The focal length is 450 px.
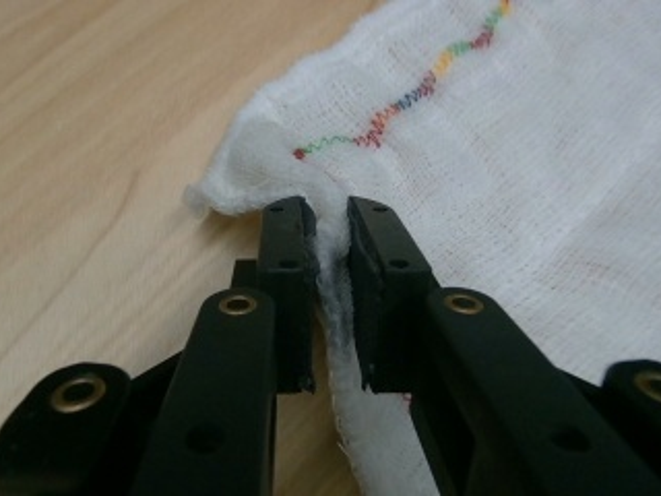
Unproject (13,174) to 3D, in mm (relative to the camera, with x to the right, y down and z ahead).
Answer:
(-89, -21, 118)

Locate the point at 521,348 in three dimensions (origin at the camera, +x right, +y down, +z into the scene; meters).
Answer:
(0.027, 0.014, 0.065)

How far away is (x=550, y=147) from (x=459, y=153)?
0.091ft

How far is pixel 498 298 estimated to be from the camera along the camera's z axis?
10.9cm

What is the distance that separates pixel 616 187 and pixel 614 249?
2.1 cm

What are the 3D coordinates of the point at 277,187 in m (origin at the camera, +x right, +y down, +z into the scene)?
(-0.013, -0.015, 0.106)

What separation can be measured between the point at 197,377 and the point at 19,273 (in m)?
0.080

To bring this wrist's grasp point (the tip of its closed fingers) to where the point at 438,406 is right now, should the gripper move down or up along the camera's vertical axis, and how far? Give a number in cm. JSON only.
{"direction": "down", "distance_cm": 1.8}

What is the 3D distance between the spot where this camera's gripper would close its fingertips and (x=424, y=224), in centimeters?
2.6

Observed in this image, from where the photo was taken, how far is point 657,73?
15.6cm

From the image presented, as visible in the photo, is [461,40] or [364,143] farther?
[461,40]

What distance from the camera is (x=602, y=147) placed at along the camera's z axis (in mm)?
135

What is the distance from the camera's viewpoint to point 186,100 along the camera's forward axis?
0.434 ft

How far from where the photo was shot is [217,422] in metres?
0.051

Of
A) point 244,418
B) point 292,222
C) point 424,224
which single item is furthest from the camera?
point 424,224

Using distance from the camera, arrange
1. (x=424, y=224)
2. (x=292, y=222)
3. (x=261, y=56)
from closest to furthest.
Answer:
(x=292, y=222) < (x=424, y=224) < (x=261, y=56)

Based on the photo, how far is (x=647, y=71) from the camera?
15.6cm

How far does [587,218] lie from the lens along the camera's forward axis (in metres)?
0.122

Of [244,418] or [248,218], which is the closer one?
[244,418]

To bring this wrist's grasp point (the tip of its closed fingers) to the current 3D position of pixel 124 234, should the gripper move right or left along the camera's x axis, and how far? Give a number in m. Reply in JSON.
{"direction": "left", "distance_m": 0.056}

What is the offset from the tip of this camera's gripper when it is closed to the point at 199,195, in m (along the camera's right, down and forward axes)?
(-0.035, -0.020, 0.000)

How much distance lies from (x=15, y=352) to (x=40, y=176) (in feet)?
0.160

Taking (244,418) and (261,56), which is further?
(261,56)

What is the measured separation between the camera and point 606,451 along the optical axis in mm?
50

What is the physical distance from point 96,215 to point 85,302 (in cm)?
2.4

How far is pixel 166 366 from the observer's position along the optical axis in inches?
2.71
